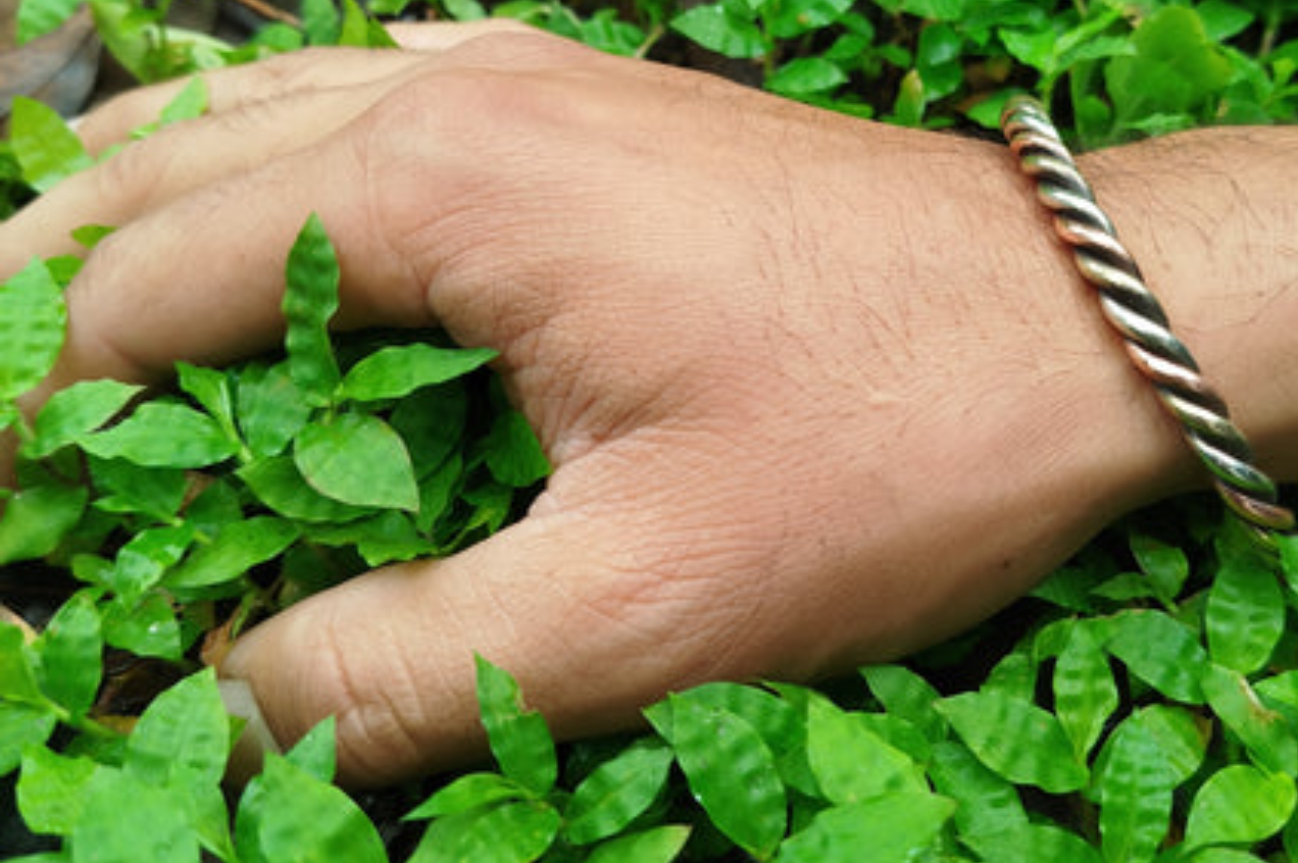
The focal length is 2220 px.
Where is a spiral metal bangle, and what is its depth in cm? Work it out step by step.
Position in the image: (1140, 319)
Edges: (1008, 102), (1271, 534)
Apparent size = sqrt((1271 - 1008)**2 + (534 - 102)**2) = 506 px
Real size ~ 6.3 cm
Distance = focal length * real size / apparent size = 2220 * 6.3 / 506 = 27.6 cm
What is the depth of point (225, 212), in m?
0.279
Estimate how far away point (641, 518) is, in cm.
26.0
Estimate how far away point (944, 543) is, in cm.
26.6
